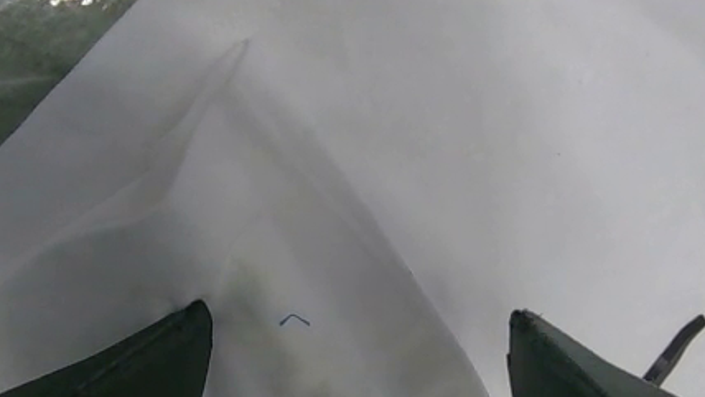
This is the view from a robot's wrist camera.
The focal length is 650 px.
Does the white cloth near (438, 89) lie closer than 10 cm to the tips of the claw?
Yes.

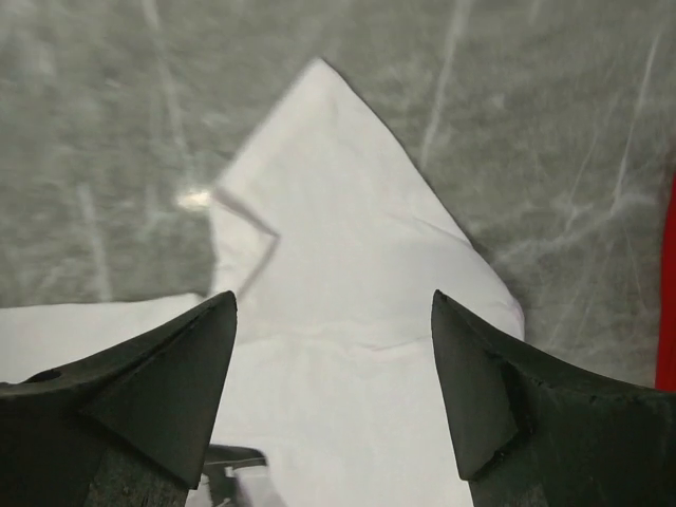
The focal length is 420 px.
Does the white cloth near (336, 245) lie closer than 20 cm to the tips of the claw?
Yes.

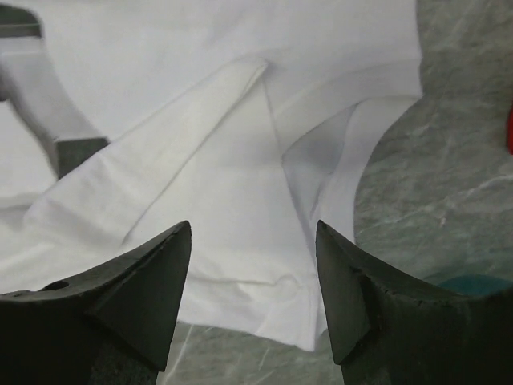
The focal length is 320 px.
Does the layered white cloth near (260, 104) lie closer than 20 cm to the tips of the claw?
Yes.

